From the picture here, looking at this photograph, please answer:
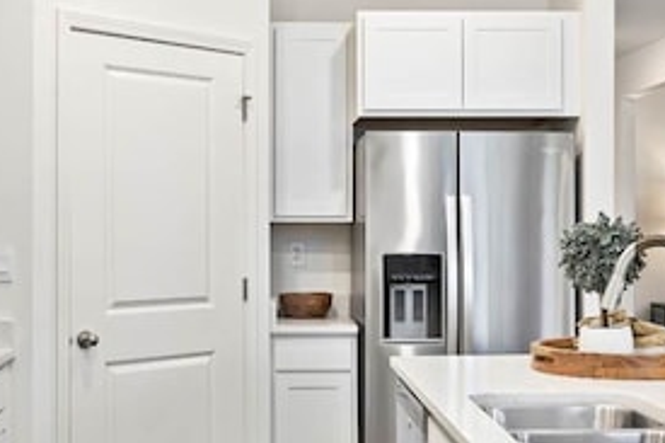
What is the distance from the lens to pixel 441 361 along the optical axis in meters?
2.99

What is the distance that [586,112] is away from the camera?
14.3ft

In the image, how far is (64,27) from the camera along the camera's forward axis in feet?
11.6

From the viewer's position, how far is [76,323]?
3.58m

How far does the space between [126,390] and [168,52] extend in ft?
4.21

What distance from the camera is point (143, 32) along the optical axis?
3787 millimetres

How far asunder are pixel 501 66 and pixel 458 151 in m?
0.45

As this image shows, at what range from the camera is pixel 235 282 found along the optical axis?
409cm

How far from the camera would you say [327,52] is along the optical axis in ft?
15.0

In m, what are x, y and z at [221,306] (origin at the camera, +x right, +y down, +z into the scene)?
(-0.44, 0.34, 4.04)

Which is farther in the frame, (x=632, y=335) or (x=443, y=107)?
(x=443, y=107)

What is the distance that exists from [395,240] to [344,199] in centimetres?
41

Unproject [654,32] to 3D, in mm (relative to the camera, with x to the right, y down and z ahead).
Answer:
(2338, -1372, 7455)

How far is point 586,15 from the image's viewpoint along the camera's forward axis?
4.36 metres

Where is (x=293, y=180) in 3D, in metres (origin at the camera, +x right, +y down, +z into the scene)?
(-0.17, -0.18, 4.54)

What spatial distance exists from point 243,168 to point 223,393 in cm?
91

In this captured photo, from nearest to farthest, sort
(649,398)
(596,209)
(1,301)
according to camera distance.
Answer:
1. (649,398)
2. (1,301)
3. (596,209)

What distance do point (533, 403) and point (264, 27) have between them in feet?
7.68

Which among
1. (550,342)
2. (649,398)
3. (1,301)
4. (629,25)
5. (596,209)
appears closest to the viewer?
(649,398)

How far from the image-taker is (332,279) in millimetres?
4820

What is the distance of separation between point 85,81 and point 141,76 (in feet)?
0.80

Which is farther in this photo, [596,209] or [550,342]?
[596,209]

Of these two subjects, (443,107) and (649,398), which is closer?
(649,398)
